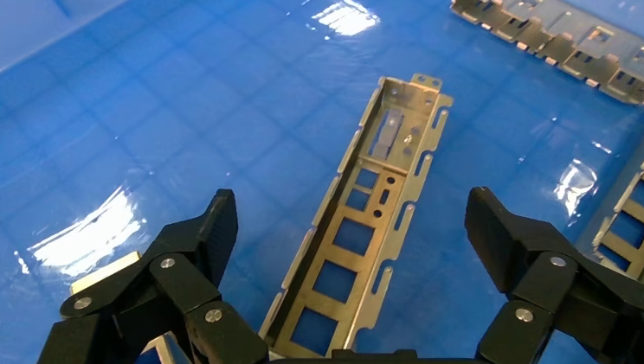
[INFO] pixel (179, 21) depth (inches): 9.6
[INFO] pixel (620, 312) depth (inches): 3.6
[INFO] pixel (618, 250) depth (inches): 6.0
